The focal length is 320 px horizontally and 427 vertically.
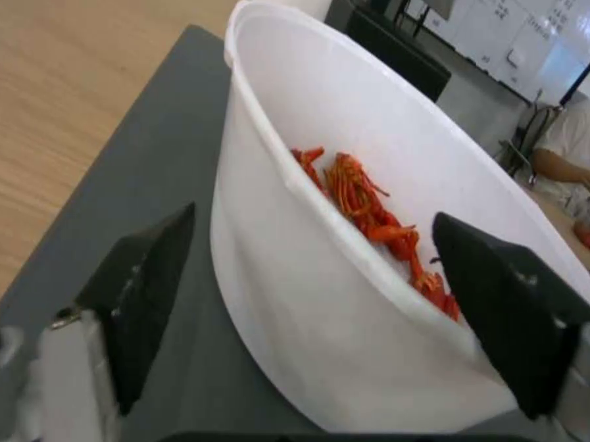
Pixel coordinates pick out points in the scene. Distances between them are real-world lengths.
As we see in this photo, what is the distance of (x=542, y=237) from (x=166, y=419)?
0.234m

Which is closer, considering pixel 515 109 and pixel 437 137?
pixel 437 137

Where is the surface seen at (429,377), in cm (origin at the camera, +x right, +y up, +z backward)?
(4.5, -3.9, -10.6)

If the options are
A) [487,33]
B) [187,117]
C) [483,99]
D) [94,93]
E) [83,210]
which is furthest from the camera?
[483,99]

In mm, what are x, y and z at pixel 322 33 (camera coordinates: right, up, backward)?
(21, 105, -239)

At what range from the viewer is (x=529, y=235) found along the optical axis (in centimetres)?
21.6

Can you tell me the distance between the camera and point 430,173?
0.877 ft

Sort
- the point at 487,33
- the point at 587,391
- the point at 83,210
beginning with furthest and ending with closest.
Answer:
the point at 487,33 > the point at 83,210 > the point at 587,391

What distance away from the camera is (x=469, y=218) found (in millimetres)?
248

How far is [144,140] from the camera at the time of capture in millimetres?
215

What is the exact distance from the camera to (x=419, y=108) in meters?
0.271

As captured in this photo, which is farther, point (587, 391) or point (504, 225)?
point (504, 225)

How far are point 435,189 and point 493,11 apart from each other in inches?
113.42

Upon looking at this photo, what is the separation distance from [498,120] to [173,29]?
3509mm

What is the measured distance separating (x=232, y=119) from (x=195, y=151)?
0.116 m

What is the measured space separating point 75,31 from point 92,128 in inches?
4.01

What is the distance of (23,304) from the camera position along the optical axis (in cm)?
12.4

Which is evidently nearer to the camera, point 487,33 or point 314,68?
point 314,68

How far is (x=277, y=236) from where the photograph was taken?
4.48 inches

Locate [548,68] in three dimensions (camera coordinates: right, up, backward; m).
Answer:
(2.129, 0.962, -2.712)

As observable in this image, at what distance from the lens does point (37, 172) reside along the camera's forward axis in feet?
0.538

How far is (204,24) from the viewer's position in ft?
1.308

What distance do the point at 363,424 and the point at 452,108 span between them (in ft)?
11.000
